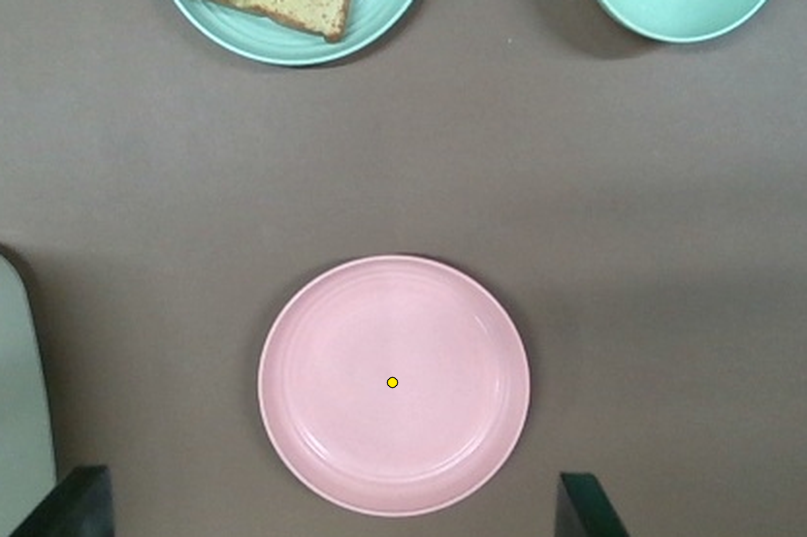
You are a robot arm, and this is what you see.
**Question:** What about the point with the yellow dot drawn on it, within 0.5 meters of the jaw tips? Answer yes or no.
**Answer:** yes

